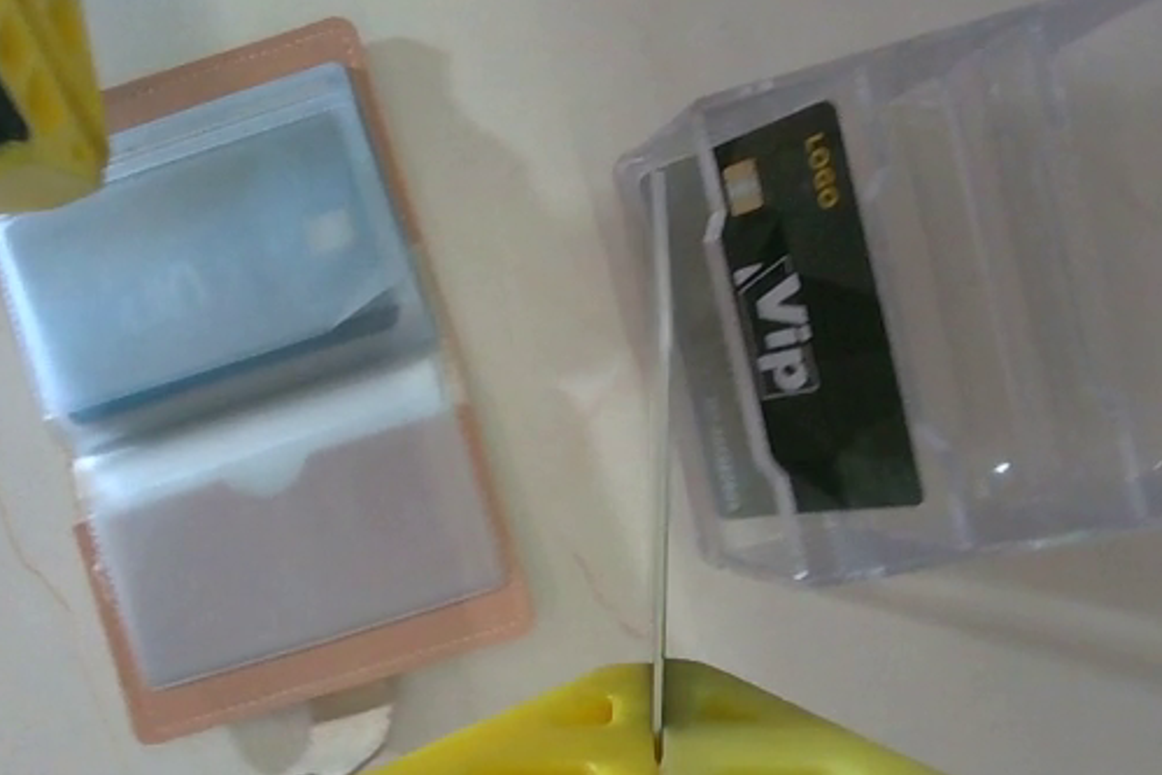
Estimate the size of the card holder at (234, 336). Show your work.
Actual size ≈ 15.7 cm
Edge pixels: (156, 77), (339, 688)
Apparent size = √((339 - 156)² + (688 - 77)²) = 638 px
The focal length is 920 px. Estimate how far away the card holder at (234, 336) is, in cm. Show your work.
Depth = focal length × actual size / apparent size = 920 × 15.7 / 638 = 22.6 cm
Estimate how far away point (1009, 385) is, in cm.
22.8
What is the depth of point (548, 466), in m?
0.231
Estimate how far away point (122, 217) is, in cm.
21.7
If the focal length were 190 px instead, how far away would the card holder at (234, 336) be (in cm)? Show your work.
Depth = focal length × actual size / apparent size = 190 × 15.7 / 638 = 4.7 cm
